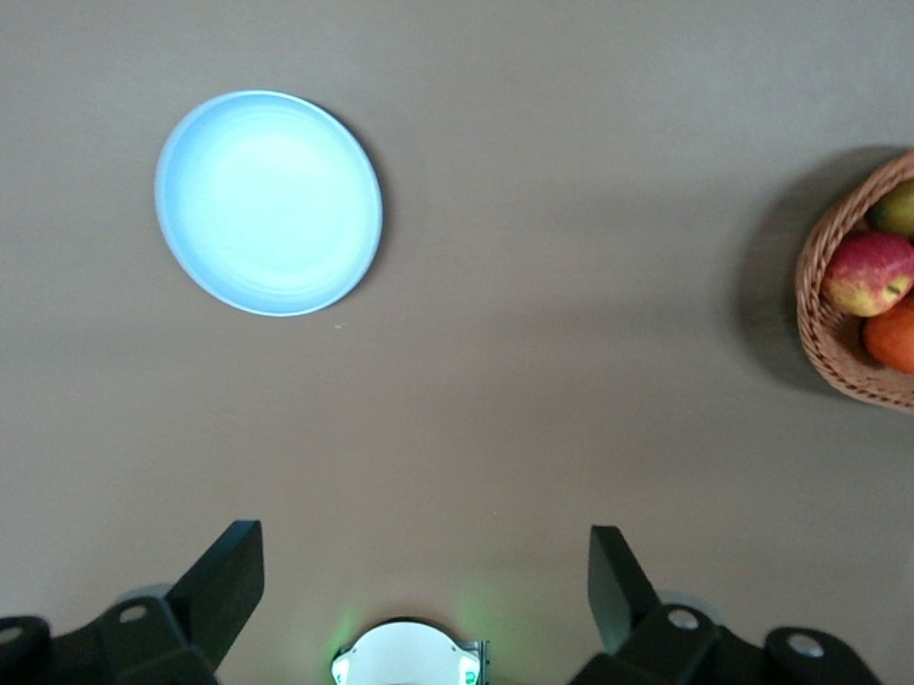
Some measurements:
Is the wicker basket or is the apple at [867, 277] the farther one from the camera?
1: the apple
2: the wicker basket
2
What's the range from the camera to the light blue plate?
1: 28 centimetres
2: 51 centimetres
2
What's the spatial distance between the light blue plate at [267, 191] and the apple at [867, 277]?
1: 53 centimetres
2: 88 centimetres
1
